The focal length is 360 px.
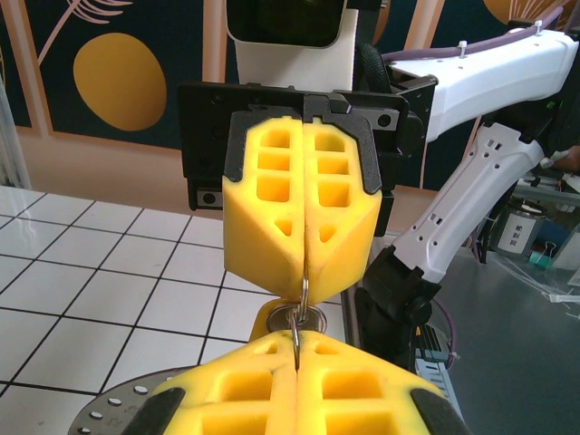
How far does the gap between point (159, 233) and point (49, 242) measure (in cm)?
17.9

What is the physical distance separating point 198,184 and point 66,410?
1.207 feet

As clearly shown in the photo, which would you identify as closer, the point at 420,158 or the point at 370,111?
the point at 370,111

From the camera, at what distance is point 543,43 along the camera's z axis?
1.048 feet

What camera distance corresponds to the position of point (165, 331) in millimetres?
493

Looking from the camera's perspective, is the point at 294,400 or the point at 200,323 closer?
the point at 294,400

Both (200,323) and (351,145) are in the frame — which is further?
(200,323)

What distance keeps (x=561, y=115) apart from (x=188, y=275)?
535 mm

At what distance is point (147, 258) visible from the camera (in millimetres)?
610

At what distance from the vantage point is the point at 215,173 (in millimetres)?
166

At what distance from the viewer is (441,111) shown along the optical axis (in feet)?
0.932

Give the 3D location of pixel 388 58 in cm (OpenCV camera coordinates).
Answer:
(8.3, -13.3, 29.5)

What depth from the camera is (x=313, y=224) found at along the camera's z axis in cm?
10.3

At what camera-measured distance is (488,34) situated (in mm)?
603

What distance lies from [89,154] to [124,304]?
395mm

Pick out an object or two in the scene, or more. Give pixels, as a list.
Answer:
- thin silvery keyring (304, 291)
- keys (292, 320)

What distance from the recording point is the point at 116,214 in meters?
0.703

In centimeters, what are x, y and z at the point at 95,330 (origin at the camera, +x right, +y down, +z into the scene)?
(-25.8, 14.9, 47.7)
